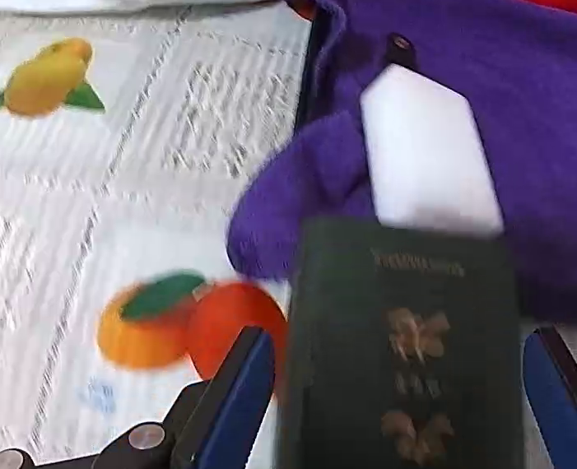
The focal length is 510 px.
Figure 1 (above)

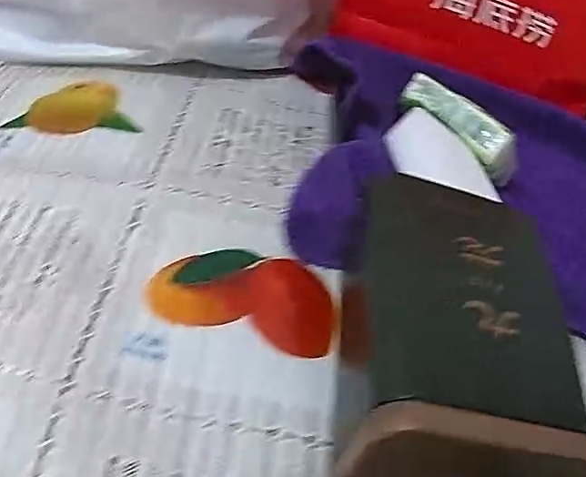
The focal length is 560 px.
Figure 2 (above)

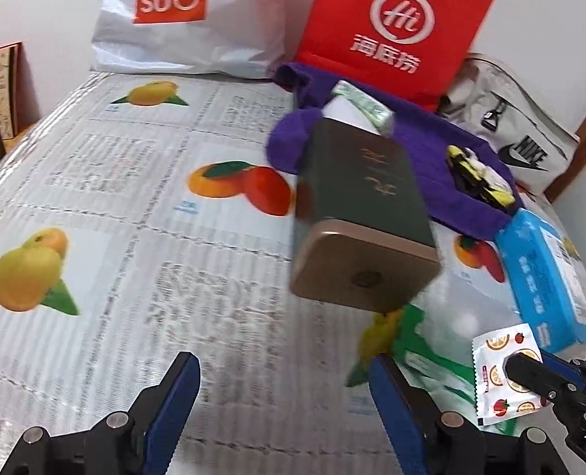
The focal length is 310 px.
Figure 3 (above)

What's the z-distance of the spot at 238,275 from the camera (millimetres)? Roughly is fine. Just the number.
188
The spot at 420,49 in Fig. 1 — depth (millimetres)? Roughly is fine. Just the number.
299
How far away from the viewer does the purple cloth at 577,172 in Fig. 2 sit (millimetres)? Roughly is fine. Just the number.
414
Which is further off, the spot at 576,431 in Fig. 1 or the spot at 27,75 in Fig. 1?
spot at 27,75 in Fig. 1
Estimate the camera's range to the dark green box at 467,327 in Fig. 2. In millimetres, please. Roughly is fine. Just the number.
172
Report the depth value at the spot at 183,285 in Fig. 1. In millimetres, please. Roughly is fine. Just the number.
220
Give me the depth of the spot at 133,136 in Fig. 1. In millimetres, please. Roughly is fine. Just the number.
257
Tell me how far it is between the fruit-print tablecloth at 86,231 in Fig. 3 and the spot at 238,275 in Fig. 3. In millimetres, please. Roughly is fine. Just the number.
108
